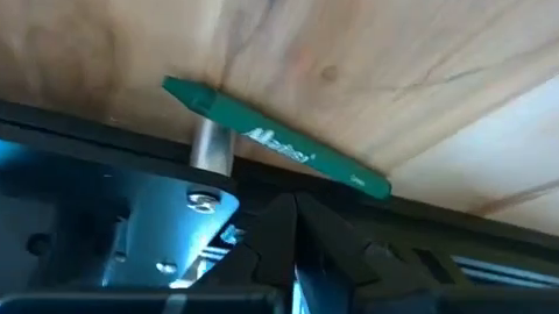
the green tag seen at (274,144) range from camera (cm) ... 11.6
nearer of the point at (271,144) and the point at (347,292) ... point at (347,292)
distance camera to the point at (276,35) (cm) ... 9.0
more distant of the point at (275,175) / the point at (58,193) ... point at (275,175)
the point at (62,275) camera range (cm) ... 10.0
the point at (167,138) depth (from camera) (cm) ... 13.5
